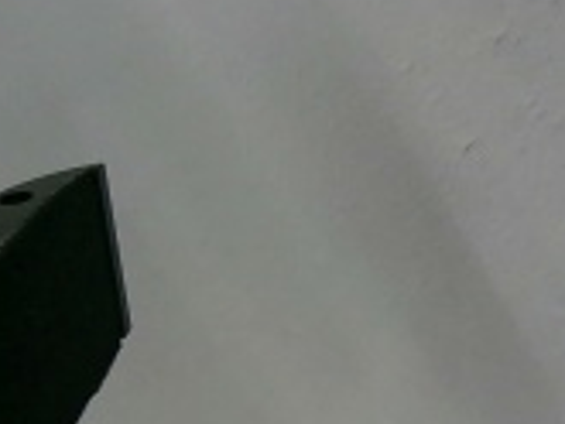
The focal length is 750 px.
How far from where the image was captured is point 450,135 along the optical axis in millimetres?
213

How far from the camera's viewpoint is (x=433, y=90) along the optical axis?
0.213 metres

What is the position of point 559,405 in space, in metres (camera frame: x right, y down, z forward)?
(0.083, 0.058, 0.215)

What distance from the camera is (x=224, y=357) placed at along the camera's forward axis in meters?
0.225

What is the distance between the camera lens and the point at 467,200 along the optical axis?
0.702ft

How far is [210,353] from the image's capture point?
0.225 m

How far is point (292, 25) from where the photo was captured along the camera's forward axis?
21.6 centimetres

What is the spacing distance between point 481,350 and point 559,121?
7.2cm

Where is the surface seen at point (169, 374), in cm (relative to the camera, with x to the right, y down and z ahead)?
(-3.2, 4.8, 22.7)

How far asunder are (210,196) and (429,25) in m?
0.081

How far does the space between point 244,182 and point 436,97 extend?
6.1 cm

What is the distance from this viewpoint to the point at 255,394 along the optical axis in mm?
225

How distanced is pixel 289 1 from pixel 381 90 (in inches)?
1.46

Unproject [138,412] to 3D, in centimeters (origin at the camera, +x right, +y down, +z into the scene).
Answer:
(-4.1, 5.9, 22.9)

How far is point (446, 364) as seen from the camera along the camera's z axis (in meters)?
0.218

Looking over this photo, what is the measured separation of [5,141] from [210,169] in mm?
59

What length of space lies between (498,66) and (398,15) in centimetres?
3.3

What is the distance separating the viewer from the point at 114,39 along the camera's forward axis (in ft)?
0.730
